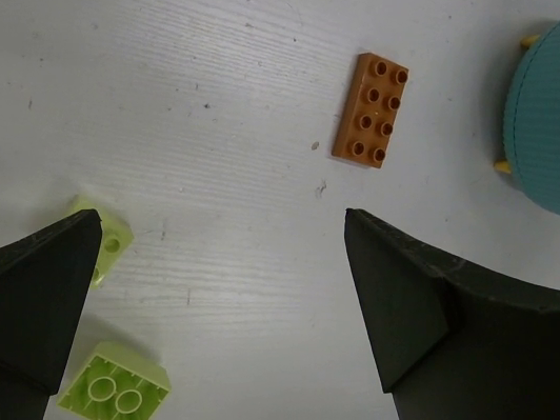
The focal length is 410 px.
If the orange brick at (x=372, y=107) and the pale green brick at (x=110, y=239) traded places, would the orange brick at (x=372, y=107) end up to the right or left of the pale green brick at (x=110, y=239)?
left

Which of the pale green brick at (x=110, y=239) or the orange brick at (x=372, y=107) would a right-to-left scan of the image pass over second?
the pale green brick

